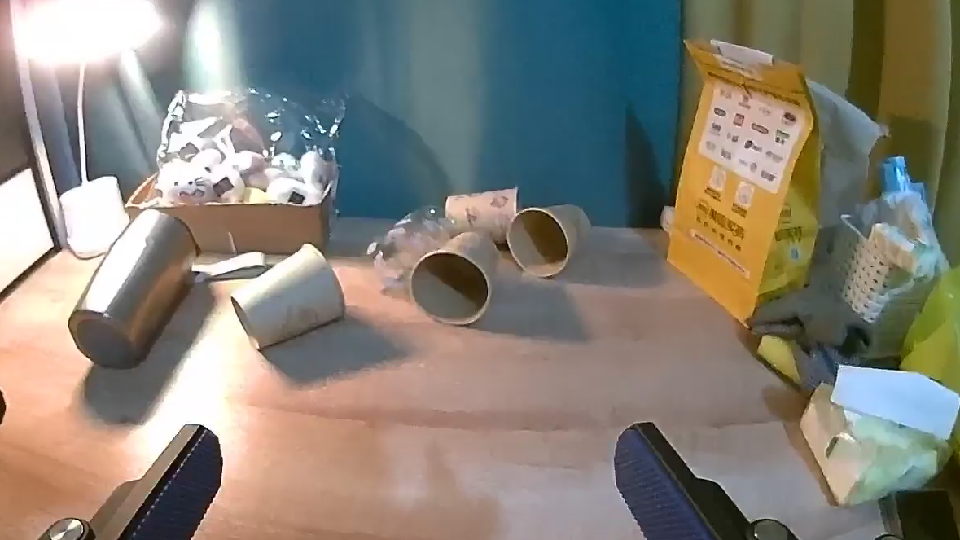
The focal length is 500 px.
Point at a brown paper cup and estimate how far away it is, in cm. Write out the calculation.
Location: (300, 296)
Opposite edges: (243, 328), (335, 273)
Apparent span = sqrt((335 - 243)^2 + (328 - 273)^2) = 107 px
Actual span ≈ 9.1 cm
Distance = focal length * actual span / apparent span = 500 * 9.1 / 107 = 42.5 cm
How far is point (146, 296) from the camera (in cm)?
39.3
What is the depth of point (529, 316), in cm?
45.5
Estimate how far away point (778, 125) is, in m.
0.35
